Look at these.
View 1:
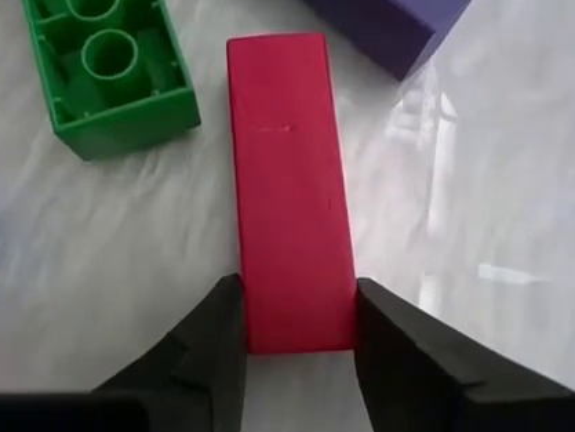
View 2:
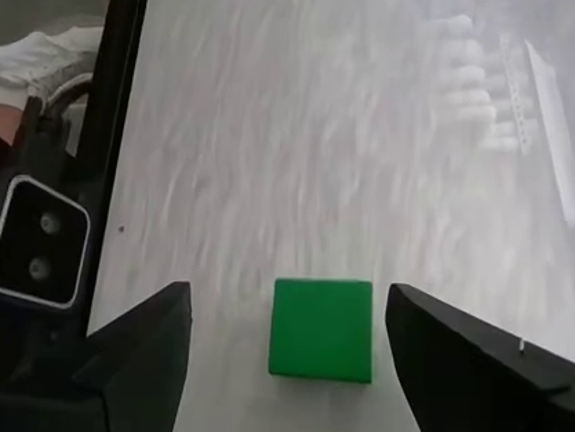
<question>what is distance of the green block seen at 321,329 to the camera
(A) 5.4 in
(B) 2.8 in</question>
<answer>(A) 5.4 in</answer>
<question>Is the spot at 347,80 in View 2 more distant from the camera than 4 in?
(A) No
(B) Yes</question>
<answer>(B) Yes</answer>
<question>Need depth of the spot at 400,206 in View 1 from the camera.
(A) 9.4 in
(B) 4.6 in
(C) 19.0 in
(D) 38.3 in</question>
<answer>(B) 4.6 in</answer>
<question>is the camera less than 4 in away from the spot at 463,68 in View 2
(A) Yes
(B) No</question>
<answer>(B) No</answer>
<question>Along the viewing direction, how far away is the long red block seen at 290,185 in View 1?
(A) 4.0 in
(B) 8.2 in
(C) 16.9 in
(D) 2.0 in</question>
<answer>(A) 4.0 in</answer>
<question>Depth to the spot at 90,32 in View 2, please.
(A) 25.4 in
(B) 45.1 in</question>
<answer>(A) 25.4 in</answer>
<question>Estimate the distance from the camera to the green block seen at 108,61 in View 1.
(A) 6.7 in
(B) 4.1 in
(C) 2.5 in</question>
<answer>(B) 4.1 in</answer>
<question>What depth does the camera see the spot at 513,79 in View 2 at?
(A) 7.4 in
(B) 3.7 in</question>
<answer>(A) 7.4 in</answer>
